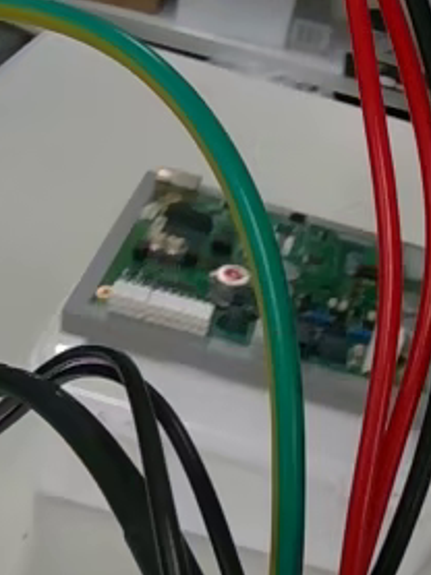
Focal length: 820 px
<question>Report the depth difference of the spot at pixel (x=309, y=11) with respect to the spot at pixel (x=110, y=162). A rough figure will do.</question>
<answer>1.95 m.</answer>
<question>The spot at pixel (x=104, y=336) — depth? A rough figure will do.</question>
<answer>0.41 m.</answer>
<question>How far is the spot at pixel (x=241, y=5) from me, looking through this camera? A rough figure will do.</question>
<answer>2.75 m.</answer>
<question>How far is the spot at pixel (x=309, y=11) away from the spot at pixel (x=104, y=336)? A rough figure will do.</question>
<answer>2.63 m.</answer>
<question>Compute the depth of the spot at pixel (x=3, y=443) in camera coordinates. A rough figure will do.</question>
<answer>0.52 m.</answer>
<question>How far does the camera sit from the spot at pixel (x=21, y=462)? A rough figure will do.</question>
<answer>0.51 m.</answer>
<question>Measure how far the spot at pixel (x=241, y=5) and the spot at pixel (x=21, y=462) are from each other. A rough figure will do.</question>
<answer>2.47 m.</answer>
<question>distance from camera to the spot at pixel (x=268, y=133)? A rough figure will do.</question>
<answer>1.00 m.</answer>
